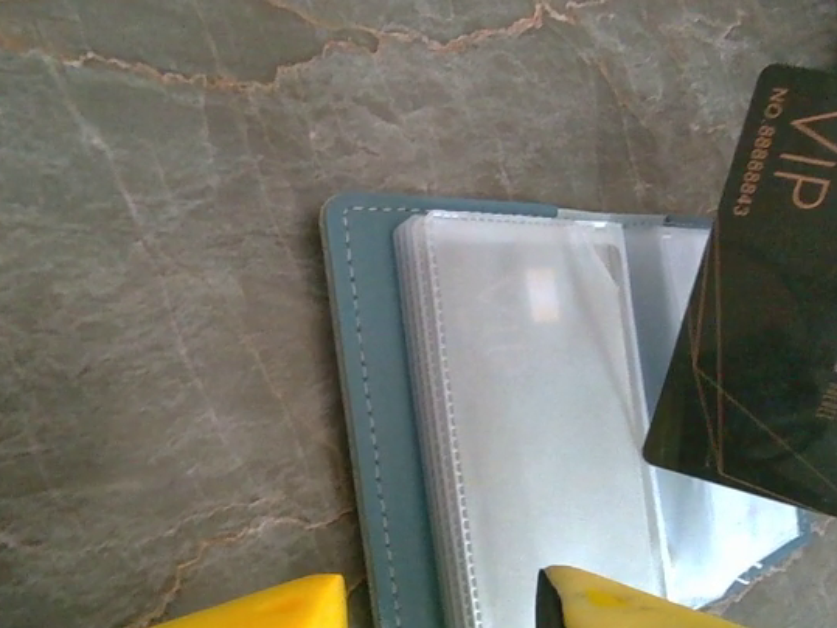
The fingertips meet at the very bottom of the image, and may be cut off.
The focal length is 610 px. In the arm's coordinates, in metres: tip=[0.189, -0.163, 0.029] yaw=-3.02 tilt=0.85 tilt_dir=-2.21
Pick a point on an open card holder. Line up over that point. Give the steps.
Open card holder: at (357, 467)
Spot straight below the gripper: (388, 585)
Error right in the image ~ -0.006 m
Error up in the image ~ 0.021 m
Image right, in the arm's axes = (cos(yaw), sin(yaw)) = (cos(-3.02), sin(-3.02)) = (-0.993, -0.121)
Image up, in the arm's axes = (-sin(yaw), cos(yaw)) = (0.121, -0.993)
Move = error right * image right + error up * image up = -0.006 * (-0.993, -0.121) + 0.021 * (0.121, -0.993) = (0.008, -0.020) m
New position = tip + move = (0.189, -0.163) + (0.008, -0.020) = (0.197, -0.183) m
Length of the move = sqrt(0.008**2 + (-0.020)**2) = 0.022 m
Already lined up (within 0.02 m)? 0.022 >= 0.02, so no
